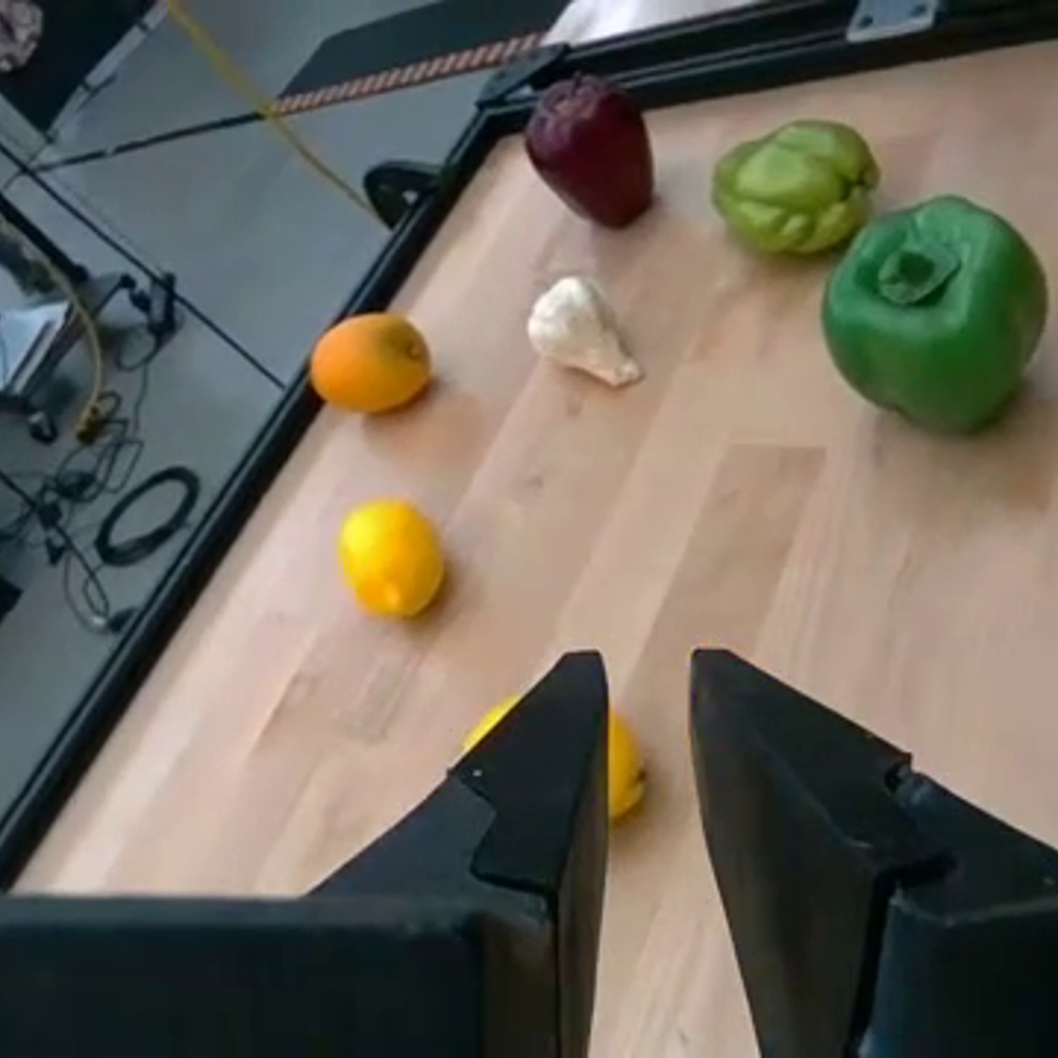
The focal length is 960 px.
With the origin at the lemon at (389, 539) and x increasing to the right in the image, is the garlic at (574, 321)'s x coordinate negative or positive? Positive.
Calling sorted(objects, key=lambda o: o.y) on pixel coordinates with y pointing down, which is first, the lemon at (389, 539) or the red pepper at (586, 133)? The red pepper.
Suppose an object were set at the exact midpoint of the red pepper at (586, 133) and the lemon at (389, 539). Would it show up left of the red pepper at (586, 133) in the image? Yes.
